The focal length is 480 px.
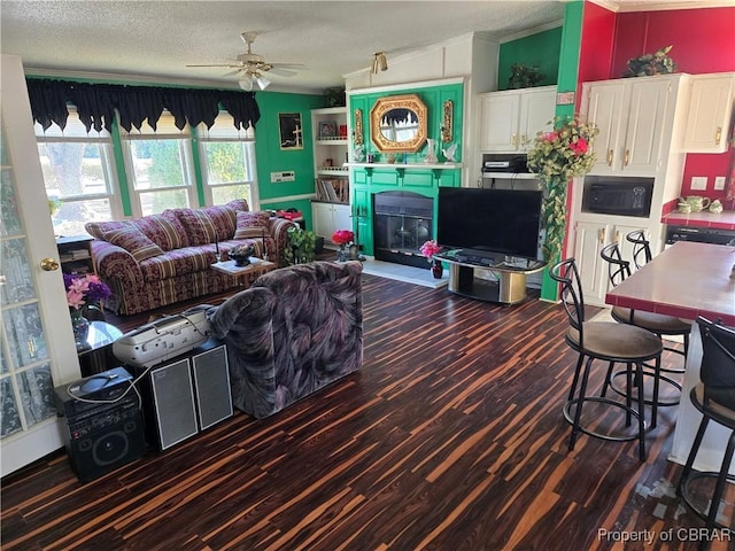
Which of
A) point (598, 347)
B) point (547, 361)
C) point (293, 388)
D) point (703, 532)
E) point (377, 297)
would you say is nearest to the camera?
point (703, 532)

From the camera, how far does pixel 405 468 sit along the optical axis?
257 cm

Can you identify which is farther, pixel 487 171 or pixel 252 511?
pixel 487 171

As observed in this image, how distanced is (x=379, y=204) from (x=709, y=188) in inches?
147

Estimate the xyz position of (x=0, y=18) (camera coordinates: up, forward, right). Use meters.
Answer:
(1.76, 3.26, -2.51)

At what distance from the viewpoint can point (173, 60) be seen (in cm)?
505

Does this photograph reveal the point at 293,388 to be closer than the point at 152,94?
Yes

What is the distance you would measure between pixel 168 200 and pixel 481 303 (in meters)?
4.27

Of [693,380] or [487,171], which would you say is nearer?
[693,380]

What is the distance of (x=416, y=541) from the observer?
211cm

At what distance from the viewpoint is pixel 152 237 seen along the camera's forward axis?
551 cm

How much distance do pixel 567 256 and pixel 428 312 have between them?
1549mm

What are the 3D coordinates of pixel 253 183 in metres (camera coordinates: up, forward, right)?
(1.40, 7.20, -1.73)

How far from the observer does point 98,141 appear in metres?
5.54

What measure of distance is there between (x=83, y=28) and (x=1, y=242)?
217 centimetres

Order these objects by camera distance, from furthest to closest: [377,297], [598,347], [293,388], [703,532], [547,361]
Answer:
[377,297] > [547,361] > [293,388] > [598,347] > [703,532]

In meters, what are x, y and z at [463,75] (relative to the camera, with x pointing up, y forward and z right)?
(2.24, 5.32, 1.07)

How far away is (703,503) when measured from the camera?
88.8 inches

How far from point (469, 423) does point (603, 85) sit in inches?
133

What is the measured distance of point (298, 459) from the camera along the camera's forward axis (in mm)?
2664

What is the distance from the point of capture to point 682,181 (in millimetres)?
4691

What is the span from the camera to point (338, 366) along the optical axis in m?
3.46

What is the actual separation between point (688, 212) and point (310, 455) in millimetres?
4039
